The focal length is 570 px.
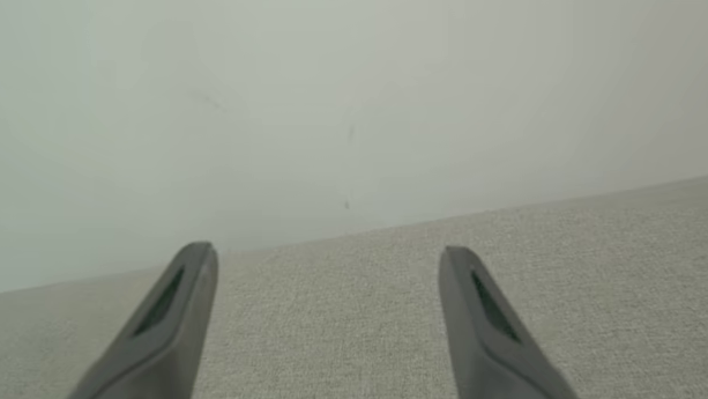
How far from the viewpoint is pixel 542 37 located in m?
0.612

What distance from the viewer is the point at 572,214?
402 mm

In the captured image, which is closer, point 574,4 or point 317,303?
point 317,303

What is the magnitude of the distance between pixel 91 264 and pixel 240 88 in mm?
358

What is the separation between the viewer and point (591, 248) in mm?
353

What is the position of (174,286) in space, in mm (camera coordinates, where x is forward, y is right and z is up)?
(95, -31, -15)

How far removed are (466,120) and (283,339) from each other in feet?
1.337

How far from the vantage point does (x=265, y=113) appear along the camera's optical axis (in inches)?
26.67

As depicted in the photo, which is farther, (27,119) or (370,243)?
(27,119)

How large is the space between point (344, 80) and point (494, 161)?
0.662 ft

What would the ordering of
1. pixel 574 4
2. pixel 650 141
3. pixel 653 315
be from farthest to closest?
pixel 650 141 > pixel 574 4 > pixel 653 315

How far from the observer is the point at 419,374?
28.1cm

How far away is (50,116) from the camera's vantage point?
70.5cm

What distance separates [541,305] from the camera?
31.0cm

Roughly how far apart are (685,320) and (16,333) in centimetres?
45.3

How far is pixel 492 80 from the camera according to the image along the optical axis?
63.6 cm

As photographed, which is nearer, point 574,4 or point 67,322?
point 67,322

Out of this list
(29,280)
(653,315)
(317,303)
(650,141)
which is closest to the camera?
(653,315)

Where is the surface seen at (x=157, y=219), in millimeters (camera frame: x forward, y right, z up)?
(757, -267, -26)

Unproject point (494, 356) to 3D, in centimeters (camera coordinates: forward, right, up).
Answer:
(8.3, 2.1, -2.3)

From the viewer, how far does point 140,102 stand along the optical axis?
68.5 cm

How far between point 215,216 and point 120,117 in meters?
0.171

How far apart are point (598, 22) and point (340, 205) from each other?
35.5 centimetres
